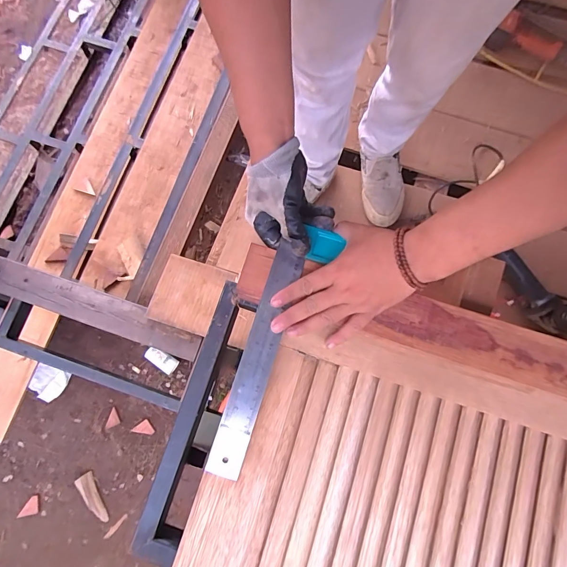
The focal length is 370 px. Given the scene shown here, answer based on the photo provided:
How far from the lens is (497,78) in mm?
1109

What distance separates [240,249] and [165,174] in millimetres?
507

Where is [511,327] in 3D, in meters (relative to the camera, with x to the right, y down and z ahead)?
(0.268, 0.052, 0.456)

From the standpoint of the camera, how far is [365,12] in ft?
1.763

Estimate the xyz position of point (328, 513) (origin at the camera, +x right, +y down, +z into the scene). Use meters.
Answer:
(0.049, 0.258, 0.417)

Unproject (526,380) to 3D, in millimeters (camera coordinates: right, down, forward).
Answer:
(275, 110, 439)

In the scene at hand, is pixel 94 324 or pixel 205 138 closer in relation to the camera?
pixel 94 324

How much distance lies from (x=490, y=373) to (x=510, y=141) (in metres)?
0.879

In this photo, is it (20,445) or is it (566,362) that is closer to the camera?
(566,362)

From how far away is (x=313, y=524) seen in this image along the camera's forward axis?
41.3 centimetres

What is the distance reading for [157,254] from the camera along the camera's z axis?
1076 mm

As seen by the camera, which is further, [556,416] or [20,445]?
[20,445]

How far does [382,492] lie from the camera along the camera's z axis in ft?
1.397

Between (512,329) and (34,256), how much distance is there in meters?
1.426

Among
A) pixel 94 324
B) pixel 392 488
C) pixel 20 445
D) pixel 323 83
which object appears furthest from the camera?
pixel 20 445

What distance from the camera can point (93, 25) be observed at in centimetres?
174.0

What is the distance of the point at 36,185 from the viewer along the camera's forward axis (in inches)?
63.42

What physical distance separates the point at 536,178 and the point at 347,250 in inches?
6.91

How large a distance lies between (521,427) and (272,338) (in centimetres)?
30.9

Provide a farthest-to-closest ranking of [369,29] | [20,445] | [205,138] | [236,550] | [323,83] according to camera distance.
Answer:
[20,445], [205,138], [323,83], [369,29], [236,550]

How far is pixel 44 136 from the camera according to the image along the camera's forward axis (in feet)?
5.251

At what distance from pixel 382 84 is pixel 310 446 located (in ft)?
2.193

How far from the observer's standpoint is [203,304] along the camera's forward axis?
93.6 centimetres
